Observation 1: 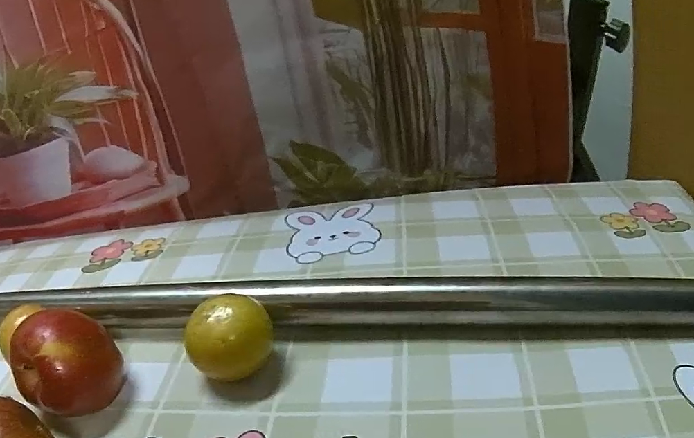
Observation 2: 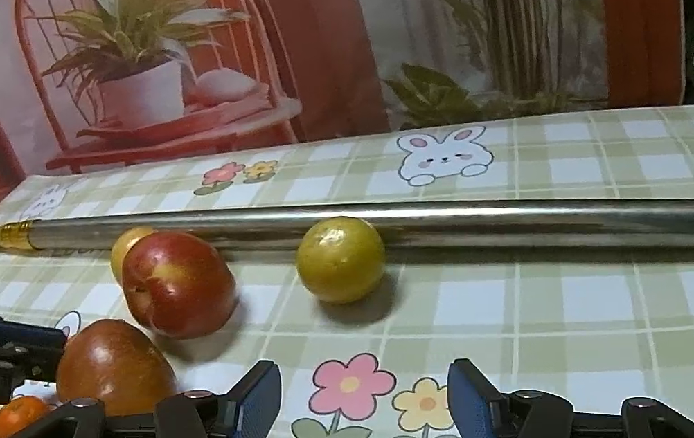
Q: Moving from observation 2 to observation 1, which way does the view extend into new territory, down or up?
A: Up.
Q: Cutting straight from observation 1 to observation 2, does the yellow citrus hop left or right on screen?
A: Right.
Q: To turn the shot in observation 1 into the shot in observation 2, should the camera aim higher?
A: No.
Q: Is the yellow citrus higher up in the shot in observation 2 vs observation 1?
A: Yes.
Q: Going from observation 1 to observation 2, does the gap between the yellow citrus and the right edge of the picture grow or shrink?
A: Shrink.
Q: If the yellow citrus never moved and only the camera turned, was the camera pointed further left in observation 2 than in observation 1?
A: Yes.
